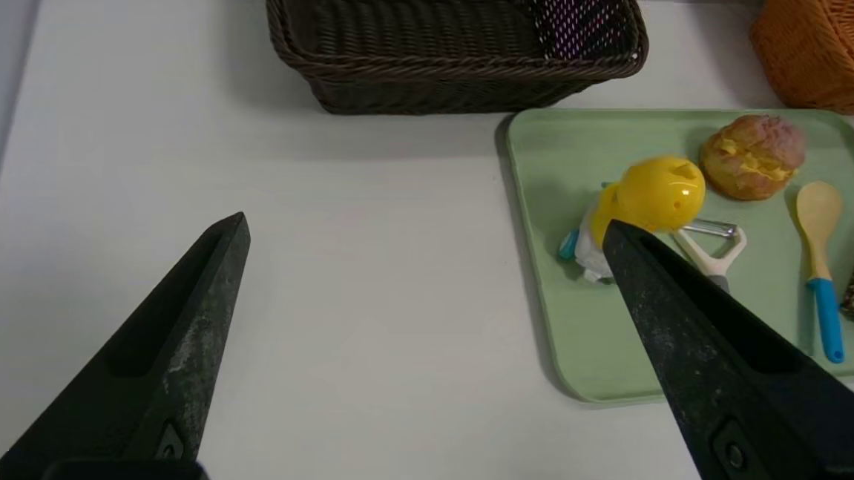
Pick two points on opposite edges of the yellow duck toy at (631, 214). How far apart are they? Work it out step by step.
True size ≈ 11.3 cm
Edge pixels: (572, 258), (697, 167)
Size in the image = sqrt((697 - 572)^2 + (258 - 167)^2) = 155 px
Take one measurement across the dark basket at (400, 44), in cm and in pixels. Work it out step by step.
True size ≈ 28.9 cm
Edge pixels: (274, 45), (647, 45)
Size in the image = 647 - 274 = 373 px
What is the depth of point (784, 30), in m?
0.488
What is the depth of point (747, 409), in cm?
7.4
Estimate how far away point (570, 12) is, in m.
0.449
